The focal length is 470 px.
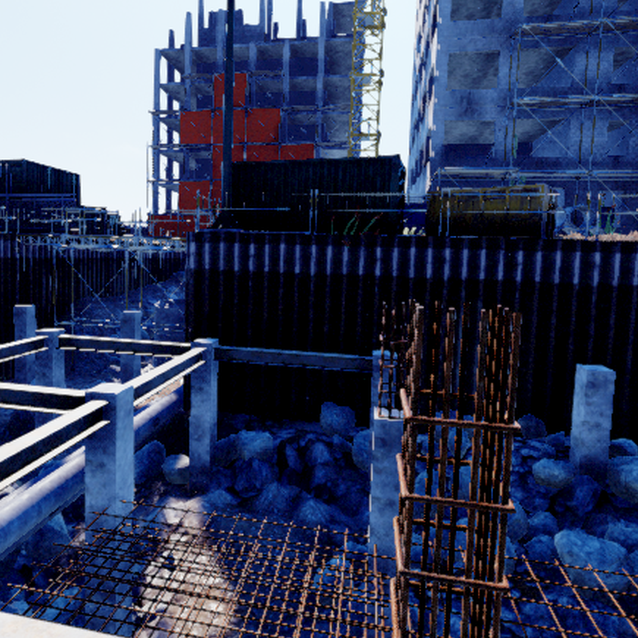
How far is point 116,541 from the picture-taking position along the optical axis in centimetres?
835

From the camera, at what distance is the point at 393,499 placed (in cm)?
767

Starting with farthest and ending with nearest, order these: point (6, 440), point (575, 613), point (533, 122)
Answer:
point (533, 122)
point (6, 440)
point (575, 613)

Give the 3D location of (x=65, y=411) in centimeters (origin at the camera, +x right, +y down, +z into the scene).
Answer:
(-471, 170, 838)

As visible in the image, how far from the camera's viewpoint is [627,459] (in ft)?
39.2

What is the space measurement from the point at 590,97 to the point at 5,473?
3090cm

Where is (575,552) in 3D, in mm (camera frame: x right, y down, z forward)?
(4763, 4345, 9656)

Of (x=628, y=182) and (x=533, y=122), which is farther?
(x=533, y=122)

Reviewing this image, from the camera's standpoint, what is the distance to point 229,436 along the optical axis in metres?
14.1

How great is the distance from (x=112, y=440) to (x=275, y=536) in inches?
200

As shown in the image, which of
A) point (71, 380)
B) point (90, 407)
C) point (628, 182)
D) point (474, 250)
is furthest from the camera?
point (628, 182)

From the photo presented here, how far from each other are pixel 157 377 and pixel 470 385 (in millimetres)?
9323

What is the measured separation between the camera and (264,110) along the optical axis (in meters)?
50.9

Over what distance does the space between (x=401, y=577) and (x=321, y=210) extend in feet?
46.3

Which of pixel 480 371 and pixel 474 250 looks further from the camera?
pixel 474 250

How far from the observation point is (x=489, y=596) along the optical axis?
8.75 feet

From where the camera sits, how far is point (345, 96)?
190ft

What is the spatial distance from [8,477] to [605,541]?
1058 centimetres

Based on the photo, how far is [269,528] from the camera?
1155 centimetres

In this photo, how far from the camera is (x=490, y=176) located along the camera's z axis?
28.8m

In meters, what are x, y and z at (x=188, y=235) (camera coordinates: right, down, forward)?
(-4.40, -2.82, 15.20)

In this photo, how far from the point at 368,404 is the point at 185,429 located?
608 centimetres

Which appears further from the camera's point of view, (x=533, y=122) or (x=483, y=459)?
(x=533, y=122)
